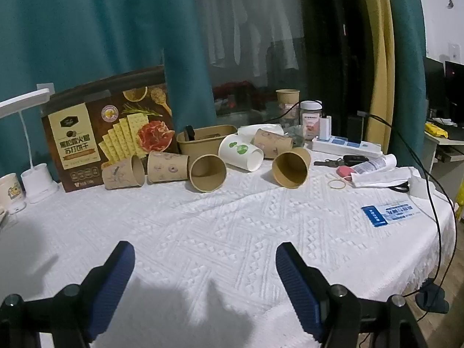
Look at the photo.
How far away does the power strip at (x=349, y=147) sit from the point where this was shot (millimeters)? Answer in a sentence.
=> Measured from the camera, the power strip at (x=349, y=147) is 473 mm away.
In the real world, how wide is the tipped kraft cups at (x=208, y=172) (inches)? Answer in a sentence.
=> The width across the tipped kraft cups at (x=208, y=172) works out to 3.0 in.
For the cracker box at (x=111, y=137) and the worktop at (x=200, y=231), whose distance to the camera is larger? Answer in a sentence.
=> When the cracker box at (x=111, y=137) and the worktop at (x=200, y=231) are compared by camera distance, the farther is the cracker box.
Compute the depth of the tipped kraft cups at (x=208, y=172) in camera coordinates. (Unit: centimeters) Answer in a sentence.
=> Seen from the camera, the tipped kraft cups at (x=208, y=172) lies at a depth of 46.1 cm.
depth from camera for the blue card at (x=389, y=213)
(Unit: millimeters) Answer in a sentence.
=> The camera is separated from the blue card at (x=389, y=213) by 281 mm.
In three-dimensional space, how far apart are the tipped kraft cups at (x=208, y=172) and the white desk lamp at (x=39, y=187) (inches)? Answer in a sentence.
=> The vector from the tipped kraft cups at (x=208, y=172) to the white desk lamp at (x=39, y=187) has a length of 19.3 in.
